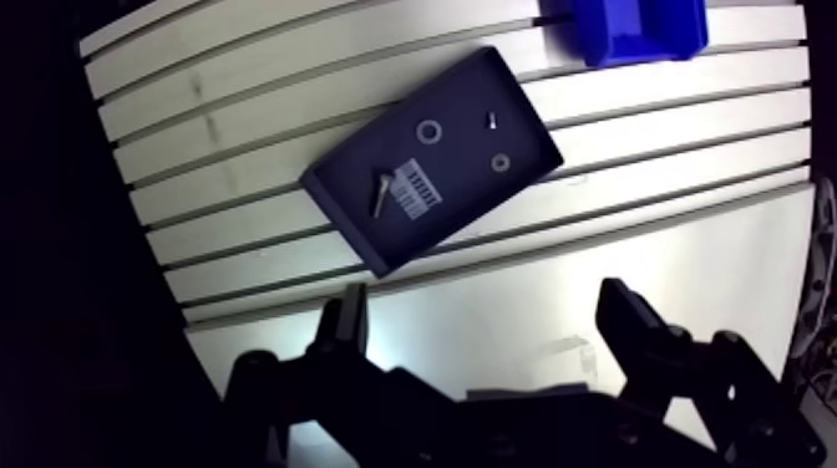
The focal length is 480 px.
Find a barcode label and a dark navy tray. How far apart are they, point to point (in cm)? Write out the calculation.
Barcode label: at (414, 192), depth ≈ 45.1 cm
Dark navy tray: at (460, 142), depth ≈ 43.2 cm
Difference across the image ≈ 6.1 cm
Depth difference = 45.1 - 43.2 = 1.9 cm
Total distance = √(difference across the image² + depth difference²) = √(6.1² + 1.9²) = 6.4 cm
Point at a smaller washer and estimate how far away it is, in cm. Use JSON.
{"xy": [429, 128], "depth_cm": 42.6}
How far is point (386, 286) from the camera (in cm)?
49.3
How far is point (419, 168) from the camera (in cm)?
44.2
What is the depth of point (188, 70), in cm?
40.8
